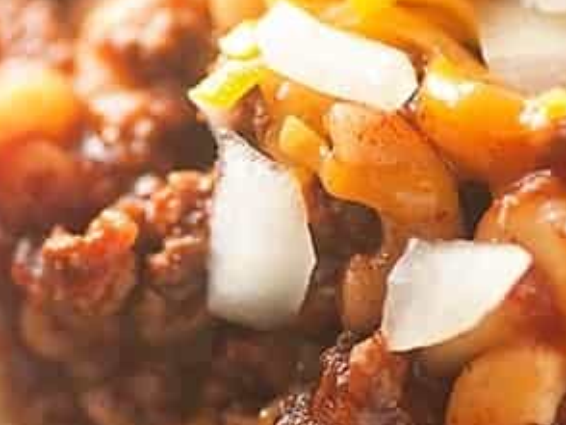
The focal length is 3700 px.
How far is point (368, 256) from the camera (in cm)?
32.8
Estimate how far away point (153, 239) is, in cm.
34.0
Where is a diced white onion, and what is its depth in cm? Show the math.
Location: (257, 239)
Edges: (237, 133), (264, 327)
Apparent size = sqrt((264 - 237)**2 + (327 - 133)**2) = 196 px
True size ~ 1.8 cm
Distance = focal length * true size / apparent size = 3700 * 1.8 / 196 = 34.0 cm
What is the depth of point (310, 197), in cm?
33.0
